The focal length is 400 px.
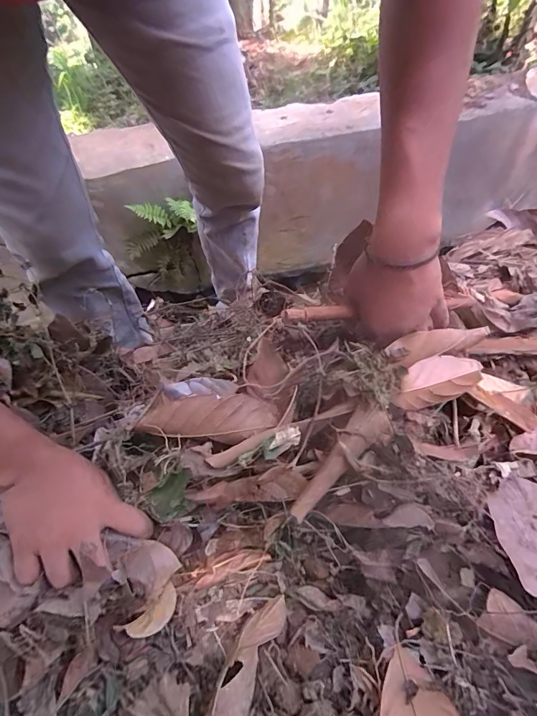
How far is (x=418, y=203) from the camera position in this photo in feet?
1.043

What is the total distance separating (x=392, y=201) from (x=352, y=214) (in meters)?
1.434

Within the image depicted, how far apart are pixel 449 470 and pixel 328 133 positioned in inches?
59.43

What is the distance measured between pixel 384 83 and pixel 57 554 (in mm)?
479

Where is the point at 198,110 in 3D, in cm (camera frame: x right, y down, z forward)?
(-8.8, -31.1, 50.8)

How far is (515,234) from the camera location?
71.5cm

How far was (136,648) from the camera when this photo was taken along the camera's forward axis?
34.1cm

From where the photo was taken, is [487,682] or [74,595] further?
[74,595]

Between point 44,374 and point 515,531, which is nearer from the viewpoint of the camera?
point 515,531

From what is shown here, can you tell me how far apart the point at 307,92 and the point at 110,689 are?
8.690ft

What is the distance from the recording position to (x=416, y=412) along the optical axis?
0.392 m

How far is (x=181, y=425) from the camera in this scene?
395 millimetres

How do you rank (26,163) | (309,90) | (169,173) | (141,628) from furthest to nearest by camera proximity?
1. (309,90)
2. (169,173)
3. (26,163)
4. (141,628)

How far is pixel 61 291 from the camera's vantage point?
573 millimetres

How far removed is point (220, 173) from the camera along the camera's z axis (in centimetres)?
58.3

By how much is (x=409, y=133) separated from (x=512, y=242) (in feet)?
1.723

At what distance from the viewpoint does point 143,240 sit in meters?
1.676

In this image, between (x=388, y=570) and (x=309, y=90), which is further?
(x=309, y=90)

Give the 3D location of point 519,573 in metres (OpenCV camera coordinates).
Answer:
(0.177, 0.152, 0.285)

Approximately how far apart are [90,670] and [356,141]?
66.53 inches

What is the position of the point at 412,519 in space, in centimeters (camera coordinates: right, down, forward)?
(11.6, 12.9, 32.4)

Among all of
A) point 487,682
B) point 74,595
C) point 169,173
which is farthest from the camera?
point 169,173

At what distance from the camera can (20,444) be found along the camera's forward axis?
34.0 cm
